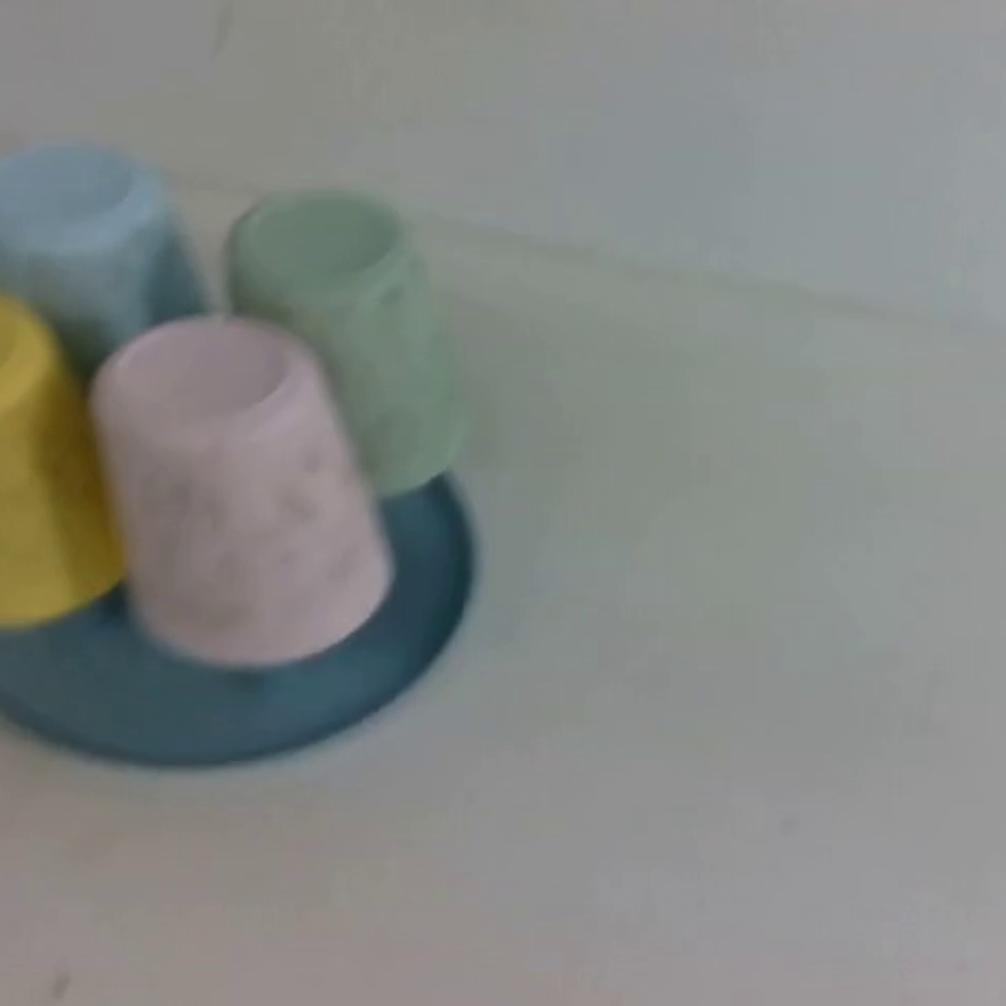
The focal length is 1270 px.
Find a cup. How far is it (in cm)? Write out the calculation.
Location: (256, 543)
Edges: (196, 319), (281, 660)
Size in the image = √((281 - 196)² + (660 - 319)²) = 351 px
True size ≈ 10.0 cm
Depth = focal length · true size / size in the image = 1270 · 10.0 / 351 = 36.2 cm
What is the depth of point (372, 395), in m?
0.419
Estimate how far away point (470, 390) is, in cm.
55.1
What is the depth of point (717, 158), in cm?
57.9
